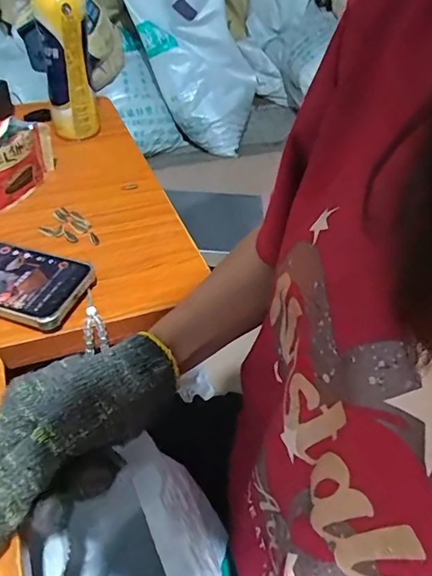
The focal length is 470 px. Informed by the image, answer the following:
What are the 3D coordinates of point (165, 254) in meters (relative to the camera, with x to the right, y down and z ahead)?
(-0.053, -0.035, 0.486)

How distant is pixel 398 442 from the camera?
6.50 inches

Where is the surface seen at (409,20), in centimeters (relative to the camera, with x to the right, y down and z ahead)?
(7.4, -10.3, 18.6)

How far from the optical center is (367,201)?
191mm

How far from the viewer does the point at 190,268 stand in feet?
1.560

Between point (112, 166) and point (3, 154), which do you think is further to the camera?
point (112, 166)

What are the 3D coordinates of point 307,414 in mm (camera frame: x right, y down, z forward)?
(40, 56, 214)

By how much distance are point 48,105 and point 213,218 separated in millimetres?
649

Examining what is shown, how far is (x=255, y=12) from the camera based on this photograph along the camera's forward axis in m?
2.081

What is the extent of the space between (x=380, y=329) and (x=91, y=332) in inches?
11.54

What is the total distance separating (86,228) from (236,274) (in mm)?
232

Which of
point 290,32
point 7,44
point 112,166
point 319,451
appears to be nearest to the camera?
point 319,451

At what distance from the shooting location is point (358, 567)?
0.184 metres

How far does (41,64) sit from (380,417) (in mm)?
981

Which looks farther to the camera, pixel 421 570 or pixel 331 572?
pixel 331 572

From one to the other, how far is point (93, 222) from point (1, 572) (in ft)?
1.124

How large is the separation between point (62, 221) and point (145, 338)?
263 millimetres

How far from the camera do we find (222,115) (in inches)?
68.78

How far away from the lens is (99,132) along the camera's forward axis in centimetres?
65.7

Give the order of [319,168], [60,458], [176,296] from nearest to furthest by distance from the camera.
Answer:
[319,168] → [60,458] → [176,296]

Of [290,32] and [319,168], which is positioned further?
[290,32]

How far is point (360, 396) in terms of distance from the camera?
179 millimetres

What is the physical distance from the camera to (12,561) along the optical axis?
27.8 cm
